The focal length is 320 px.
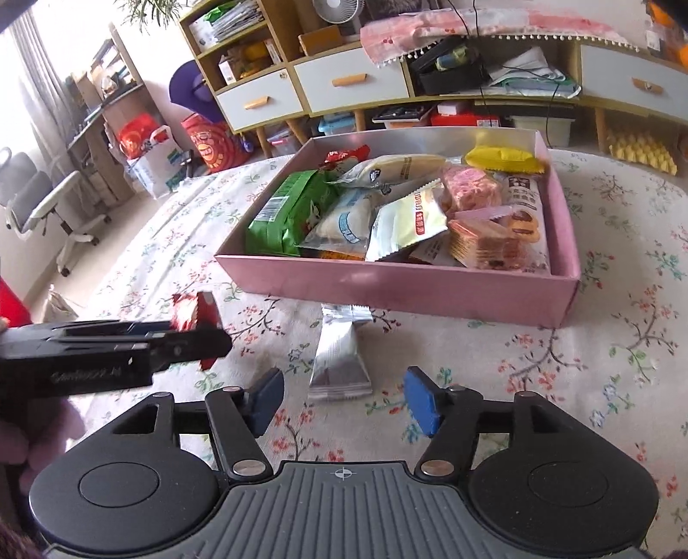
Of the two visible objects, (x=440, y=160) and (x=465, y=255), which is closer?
(x=465, y=255)

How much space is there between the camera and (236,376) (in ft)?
0.701

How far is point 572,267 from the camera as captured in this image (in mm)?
144

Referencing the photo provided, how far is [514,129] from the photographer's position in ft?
0.808

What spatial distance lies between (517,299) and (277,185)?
0.236 m

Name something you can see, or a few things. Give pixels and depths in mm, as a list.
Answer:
- silver packet (342,353): 188 mm

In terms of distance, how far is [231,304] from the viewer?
0.263m

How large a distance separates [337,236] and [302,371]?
0.099 meters

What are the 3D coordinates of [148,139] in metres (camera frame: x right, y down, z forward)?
(-1.070, -0.861, 1.357)

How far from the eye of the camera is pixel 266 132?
1.198 m

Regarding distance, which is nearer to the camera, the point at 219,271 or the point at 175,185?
the point at 219,271

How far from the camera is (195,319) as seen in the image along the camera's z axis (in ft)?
0.573

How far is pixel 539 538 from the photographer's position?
3.3cm

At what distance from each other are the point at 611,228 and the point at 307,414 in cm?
27.5

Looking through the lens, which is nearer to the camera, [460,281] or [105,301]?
[460,281]

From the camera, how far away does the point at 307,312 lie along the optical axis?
23.4 cm

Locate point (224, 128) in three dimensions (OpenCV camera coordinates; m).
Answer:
(-0.559, -0.787, 1.273)

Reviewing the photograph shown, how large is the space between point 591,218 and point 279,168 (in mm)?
381
